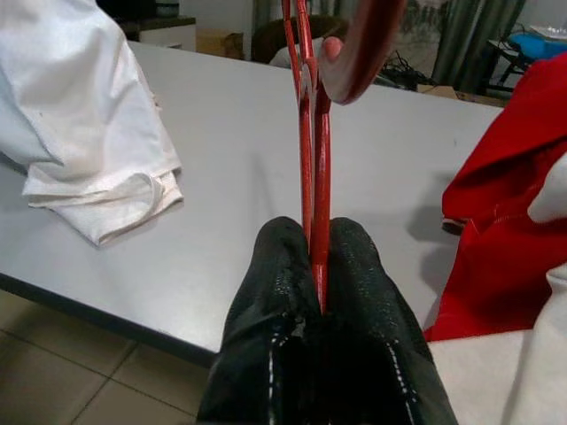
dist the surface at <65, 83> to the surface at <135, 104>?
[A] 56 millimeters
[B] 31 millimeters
[A]
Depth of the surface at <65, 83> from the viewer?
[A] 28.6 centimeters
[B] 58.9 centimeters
[A]
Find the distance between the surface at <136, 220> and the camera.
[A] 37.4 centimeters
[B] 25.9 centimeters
[B]
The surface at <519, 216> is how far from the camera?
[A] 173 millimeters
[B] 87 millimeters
[A]
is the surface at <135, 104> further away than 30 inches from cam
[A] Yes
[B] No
[B]
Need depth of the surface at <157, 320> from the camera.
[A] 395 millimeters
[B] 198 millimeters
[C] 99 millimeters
[B]
